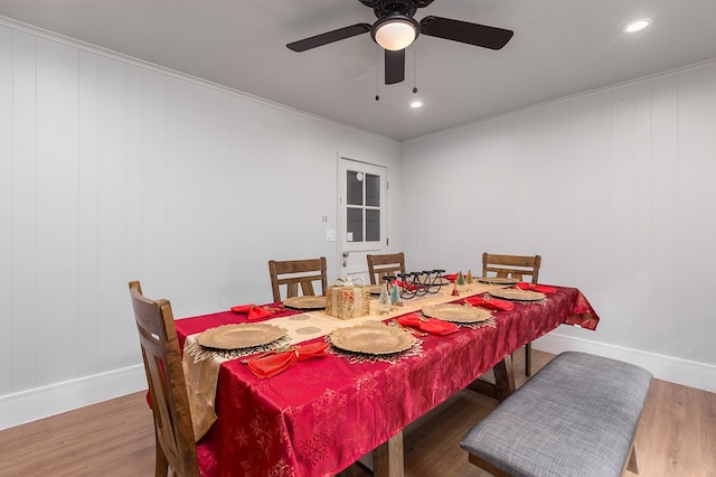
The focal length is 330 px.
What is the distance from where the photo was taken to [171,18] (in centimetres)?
199

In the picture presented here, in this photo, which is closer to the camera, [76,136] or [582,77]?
[76,136]

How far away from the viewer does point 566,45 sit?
2264mm

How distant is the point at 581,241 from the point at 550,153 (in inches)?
35.9

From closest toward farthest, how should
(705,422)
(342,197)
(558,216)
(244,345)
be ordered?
(244,345)
(705,422)
(558,216)
(342,197)

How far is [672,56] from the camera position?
95.5 inches

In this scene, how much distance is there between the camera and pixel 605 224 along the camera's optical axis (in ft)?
9.77

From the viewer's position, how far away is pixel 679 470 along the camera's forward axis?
164 centimetres

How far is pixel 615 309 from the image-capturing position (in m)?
2.94

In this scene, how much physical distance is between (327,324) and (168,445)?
2.23ft

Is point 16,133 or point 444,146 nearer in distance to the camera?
point 16,133

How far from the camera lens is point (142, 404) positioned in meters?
2.31

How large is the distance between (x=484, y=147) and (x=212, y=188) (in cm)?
294

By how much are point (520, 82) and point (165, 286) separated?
135 inches

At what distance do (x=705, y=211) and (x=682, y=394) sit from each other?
140cm

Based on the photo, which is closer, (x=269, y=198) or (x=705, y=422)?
(x=705, y=422)

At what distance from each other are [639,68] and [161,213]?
3.98 m

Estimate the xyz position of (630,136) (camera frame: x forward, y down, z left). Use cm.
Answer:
(285, -89, -237)

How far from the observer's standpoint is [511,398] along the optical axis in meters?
1.39

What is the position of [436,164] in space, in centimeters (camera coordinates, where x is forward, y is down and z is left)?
(420, -96, -101)

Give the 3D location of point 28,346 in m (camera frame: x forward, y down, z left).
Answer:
(2.11, 0.70, 2.12)

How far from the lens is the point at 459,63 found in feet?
8.21

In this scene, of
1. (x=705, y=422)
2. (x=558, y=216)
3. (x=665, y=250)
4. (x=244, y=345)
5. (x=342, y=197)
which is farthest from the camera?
(x=342, y=197)
